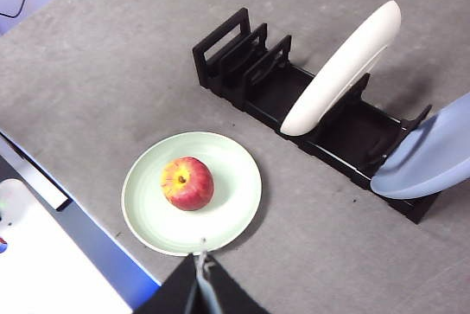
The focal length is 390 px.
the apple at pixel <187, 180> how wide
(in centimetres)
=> 6.8 centimetres
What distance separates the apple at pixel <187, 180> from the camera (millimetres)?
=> 503 millimetres
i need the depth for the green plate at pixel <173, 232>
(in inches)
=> 21.1 inches
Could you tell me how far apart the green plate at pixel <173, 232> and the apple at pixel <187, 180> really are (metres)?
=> 0.080 metres
